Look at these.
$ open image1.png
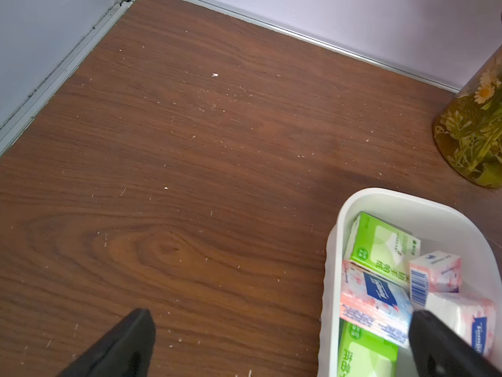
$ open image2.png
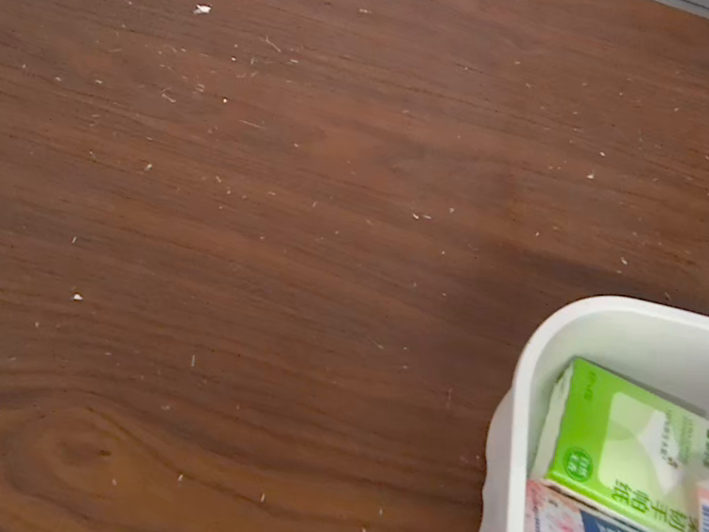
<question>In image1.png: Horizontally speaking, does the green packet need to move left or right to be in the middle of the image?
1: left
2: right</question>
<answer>1: left</answer>
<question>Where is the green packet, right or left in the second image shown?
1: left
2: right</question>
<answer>2: right</answer>
